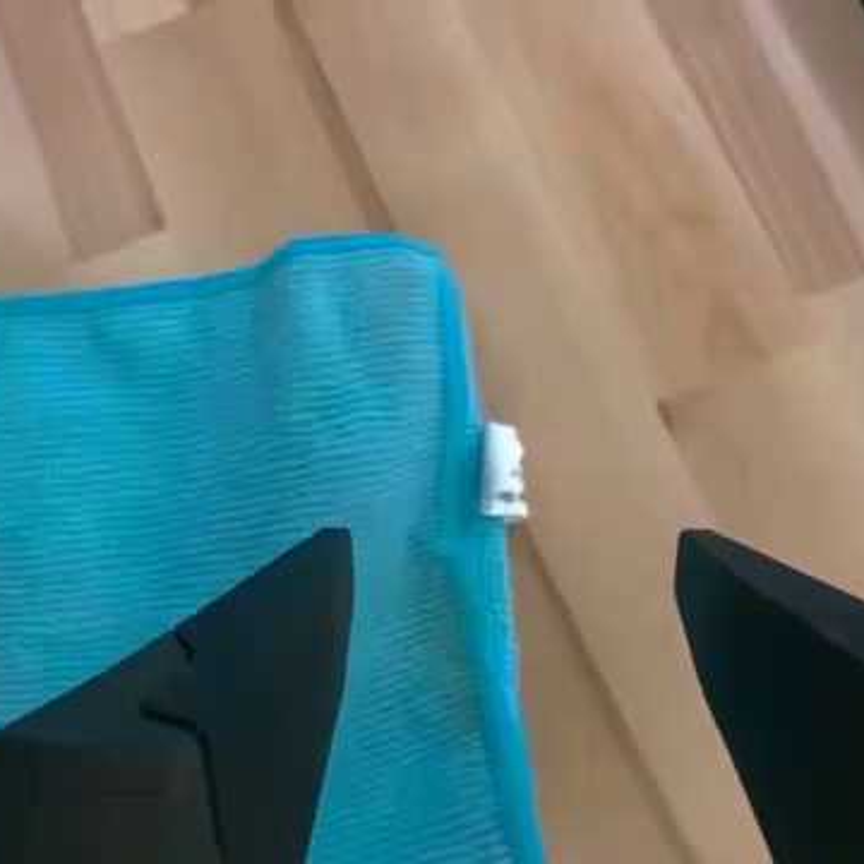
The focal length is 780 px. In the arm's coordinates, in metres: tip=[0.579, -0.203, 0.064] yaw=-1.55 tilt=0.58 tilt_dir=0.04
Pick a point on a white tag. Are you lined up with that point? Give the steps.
White tag: at (505, 471)
Going straight down, the gripper lands at: (516, 581)
Offset right in the image ≈ -0.003 m
Offset up in the image ≈ 0.022 m
Image right, in the arm's axes = (cos(yaw), sin(yaw)) = (cos(-1.55), sin(-1.55)) = (0.021, -1.000)
Image up, in the arm's axes = (-sin(yaw), cos(yaw)) = (1.000, 0.021)
Move = offset right * image right + offset up * image up = -0.003 * (0.021, -1.000) + 0.022 * (1.000, 0.021) = (0.022, 0.003) m
New position = tip + move = (0.579, -0.203) + (0.022, 0.003) = (0.601, -0.200) m
Length of the move = sqrt(0.022^2 + 0.003^2) = 0.022 m
Lined up (within 0.02 m)? 0.022 >= 0.02, so no
